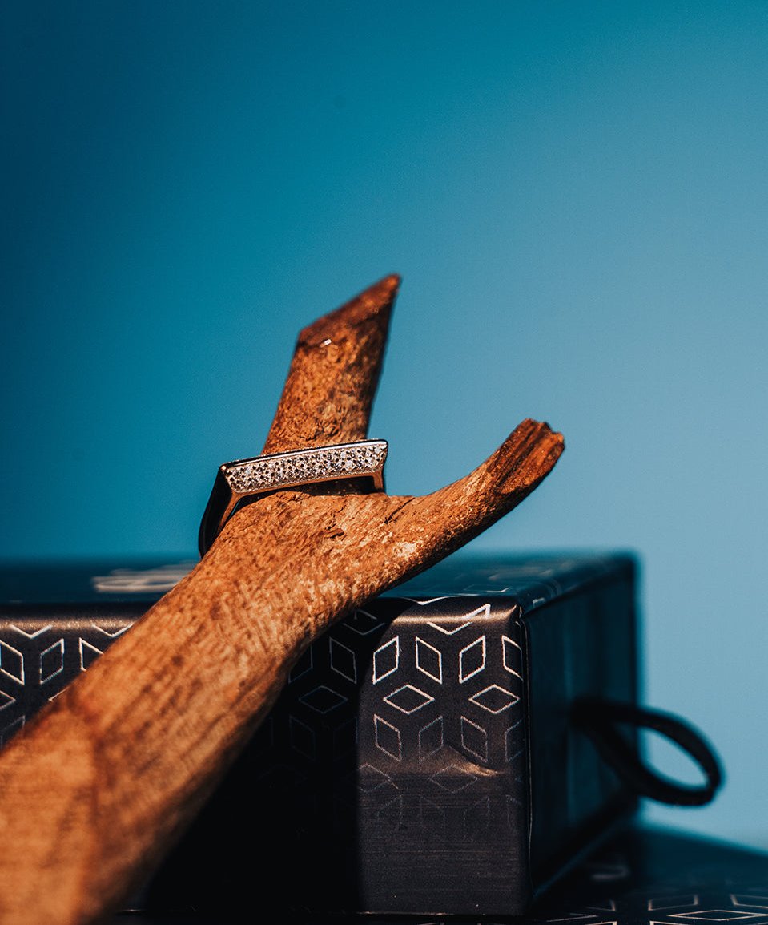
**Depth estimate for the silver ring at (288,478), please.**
Somewhere near 8 in.

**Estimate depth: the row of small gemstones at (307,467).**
Somewhere near 8 in.

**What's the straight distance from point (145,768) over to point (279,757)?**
About 1 in.

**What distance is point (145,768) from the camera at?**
Somewhere near 6 in.

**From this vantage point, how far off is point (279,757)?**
Approximately 7 in.

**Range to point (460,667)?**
Maybe 7 in.

